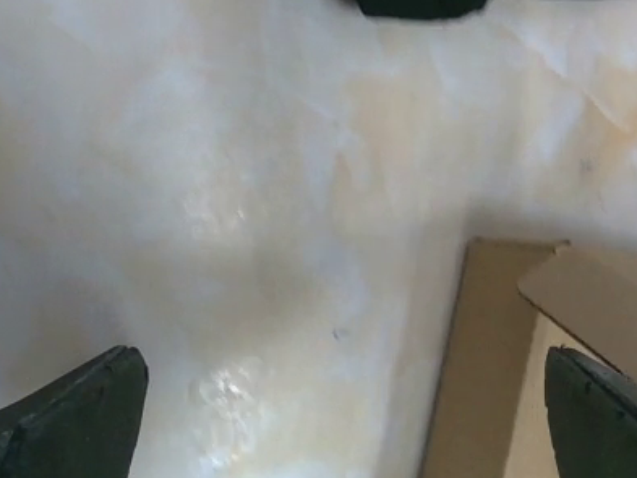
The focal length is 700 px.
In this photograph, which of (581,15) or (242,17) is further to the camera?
(581,15)

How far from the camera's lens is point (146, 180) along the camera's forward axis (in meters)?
0.149

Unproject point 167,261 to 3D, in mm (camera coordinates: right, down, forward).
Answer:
(-33, 5, 154)

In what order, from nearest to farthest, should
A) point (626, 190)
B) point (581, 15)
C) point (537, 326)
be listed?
point (537, 326), point (581, 15), point (626, 190)

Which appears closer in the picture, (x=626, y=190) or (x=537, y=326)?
(x=537, y=326)

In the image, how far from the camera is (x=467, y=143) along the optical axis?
19.3 cm

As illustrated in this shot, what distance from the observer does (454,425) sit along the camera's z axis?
192 mm

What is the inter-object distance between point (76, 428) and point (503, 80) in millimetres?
144

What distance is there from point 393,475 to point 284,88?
4.37 inches

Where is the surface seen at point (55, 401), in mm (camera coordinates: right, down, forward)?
(-42, 26, 111)

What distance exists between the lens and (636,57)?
224mm

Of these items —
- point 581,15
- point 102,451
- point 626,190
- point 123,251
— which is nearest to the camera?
point 102,451

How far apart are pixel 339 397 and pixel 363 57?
3.41 inches

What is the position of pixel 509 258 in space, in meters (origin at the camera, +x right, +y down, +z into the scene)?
(0.051, 0.005, 0.186)

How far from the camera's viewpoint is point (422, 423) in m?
0.199

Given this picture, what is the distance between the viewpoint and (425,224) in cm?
18.9

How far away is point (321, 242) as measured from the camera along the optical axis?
6.82 inches

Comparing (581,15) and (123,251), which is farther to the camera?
(581,15)

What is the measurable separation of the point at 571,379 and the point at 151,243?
0.090 meters

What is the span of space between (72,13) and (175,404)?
85mm

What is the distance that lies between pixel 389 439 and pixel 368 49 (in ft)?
0.344

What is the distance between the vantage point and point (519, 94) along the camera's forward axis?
0.200 m

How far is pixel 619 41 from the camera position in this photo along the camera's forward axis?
8.61 inches
